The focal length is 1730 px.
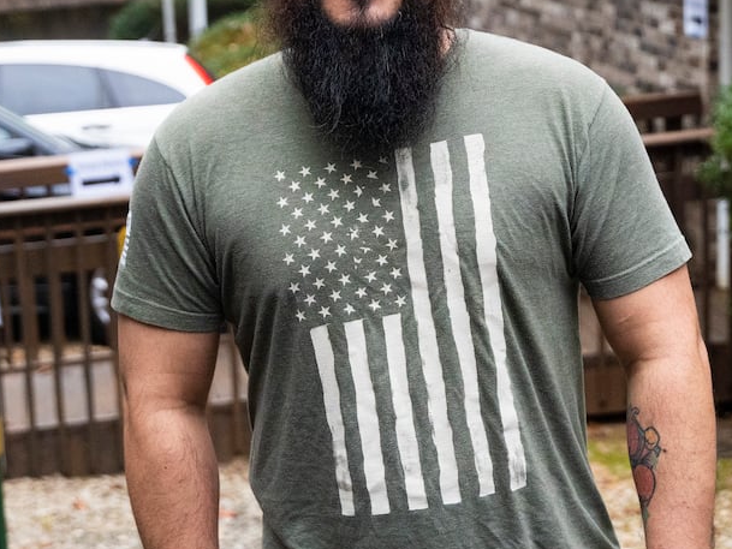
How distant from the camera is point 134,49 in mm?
12904

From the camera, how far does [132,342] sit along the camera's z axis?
2403 mm

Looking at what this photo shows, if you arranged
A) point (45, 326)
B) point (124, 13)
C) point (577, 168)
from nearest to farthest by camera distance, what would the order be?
point (577, 168) < point (45, 326) < point (124, 13)

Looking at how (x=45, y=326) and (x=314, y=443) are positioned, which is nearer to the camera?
(x=314, y=443)

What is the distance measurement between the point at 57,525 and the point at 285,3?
502cm

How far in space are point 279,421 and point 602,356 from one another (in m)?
5.70

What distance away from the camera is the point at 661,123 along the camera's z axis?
9.34 metres

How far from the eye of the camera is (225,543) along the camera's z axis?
22.2ft

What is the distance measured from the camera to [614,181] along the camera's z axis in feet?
7.39

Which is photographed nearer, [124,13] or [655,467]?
[655,467]

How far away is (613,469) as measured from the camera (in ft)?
24.3

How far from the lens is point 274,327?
230 centimetres

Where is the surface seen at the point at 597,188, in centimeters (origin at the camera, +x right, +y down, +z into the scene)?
(30, -11, 225)

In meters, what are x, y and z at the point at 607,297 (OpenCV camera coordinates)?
(0.32, 0.03, 2.27)

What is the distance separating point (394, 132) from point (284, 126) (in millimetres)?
171

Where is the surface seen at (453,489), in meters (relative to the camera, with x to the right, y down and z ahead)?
(0.11, 0.28, 2.23)

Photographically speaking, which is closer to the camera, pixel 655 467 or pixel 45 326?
pixel 655 467

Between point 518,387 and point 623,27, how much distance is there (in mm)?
8911

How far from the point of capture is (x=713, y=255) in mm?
7893

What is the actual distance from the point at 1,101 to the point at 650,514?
11.1 m

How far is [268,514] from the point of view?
2372 mm

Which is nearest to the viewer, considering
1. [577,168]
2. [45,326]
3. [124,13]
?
[577,168]

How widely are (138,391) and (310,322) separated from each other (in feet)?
0.95
